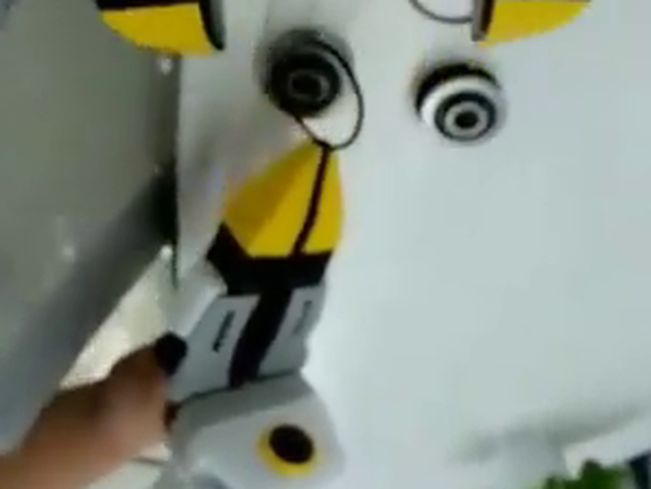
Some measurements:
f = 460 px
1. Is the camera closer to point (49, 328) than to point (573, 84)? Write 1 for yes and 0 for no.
0
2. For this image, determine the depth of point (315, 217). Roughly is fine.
19 cm
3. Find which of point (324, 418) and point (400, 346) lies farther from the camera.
Point (400, 346)
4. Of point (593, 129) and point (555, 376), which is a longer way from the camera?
Point (555, 376)
